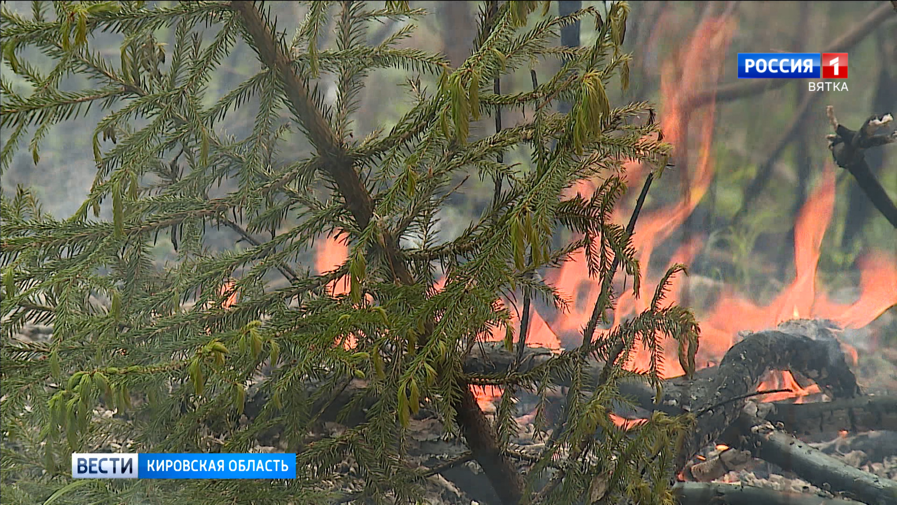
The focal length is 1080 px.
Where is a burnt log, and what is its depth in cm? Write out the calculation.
Location: (750, 376)
Opposite edges: (664, 402), (840, 345)
Size in the image = √((840 - 664)² + (402 - 345)²) = 185 px
Real size ≈ 26.0 cm
Distance from the camera = focal length · real size / size in the image = 1080 · 26.0 / 185 = 151.8 cm
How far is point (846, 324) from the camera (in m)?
1.497
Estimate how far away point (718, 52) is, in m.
1.511
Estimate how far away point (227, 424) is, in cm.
139.4
